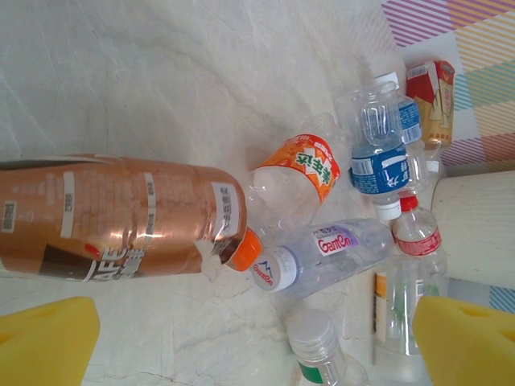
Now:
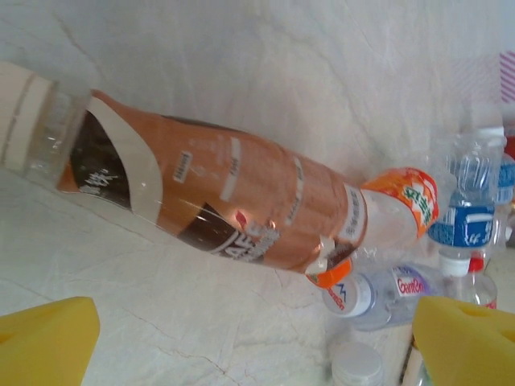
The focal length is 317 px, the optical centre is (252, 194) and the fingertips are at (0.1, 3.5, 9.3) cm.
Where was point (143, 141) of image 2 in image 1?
out of view
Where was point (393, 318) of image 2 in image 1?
[322, 277]
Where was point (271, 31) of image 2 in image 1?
[112, 42]
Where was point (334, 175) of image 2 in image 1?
[199, 176]
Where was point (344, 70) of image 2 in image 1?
[211, 59]
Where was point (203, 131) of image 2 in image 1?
[30, 174]
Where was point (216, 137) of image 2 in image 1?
[45, 176]
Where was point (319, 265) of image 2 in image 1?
[215, 260]
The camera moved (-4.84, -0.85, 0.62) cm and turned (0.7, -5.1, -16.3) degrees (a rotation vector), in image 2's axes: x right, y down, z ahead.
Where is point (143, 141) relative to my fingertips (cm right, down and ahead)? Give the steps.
Match in image 1: out of view, so can't triangulate
Estimated depth ≈ 10.2 cm
Right of the camera = (x - centre x) × depth / focal length = (143 - 252) × 10.2 / 317 = -3.5 cm
Down from the camera = (y - centre y) × depth / focal length = (141 - 194) × 10.2 / 317 = -1.7 cm
Offset = (right, down, depth) - fingertips = (-3.5, -1.7, 10.2) - (0.1, 3.5, 9.3) = (-3.6, -5.2, 0.9) cm
Would closing now pinch that exact spot? no
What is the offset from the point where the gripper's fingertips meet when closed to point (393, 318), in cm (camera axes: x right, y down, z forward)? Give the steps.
Match in image 1: (322, 277)
Lens distortion: small
Corrected for the turn = (322, 277) rotated by (-0.7, 5.1, 16.3) degrees = (325, 304)
Parallax in x = 325 - 393 = -68 px
Pixels from centre = 325 - 252 = 73 px
Depth = (focal length × move right - pixels from centre × move ahead) / parallax = (317 × (-4.84) - 73 × 0.62) / (-68) = (-1534.28 - 45.26) / (-68) = -1579.54 / (-68) = 23.2 cm
Right of the camera = (x - centre x) × depth / focal length = (393 - 252) × 23.2 / 317 = 10.3 cm
Down from the camera = (y - centre y) × depth / focal length = (318 - 194) × 23.2 / 317 = 9.1 cm
Offset = (right, down, depth) - fingertips = (10.3, 9.1, 23.2) - (0.1, 3.5, 9.3) = (10.2, 5.6, 13.9) cm
Would closing now pinch that exact spot? no
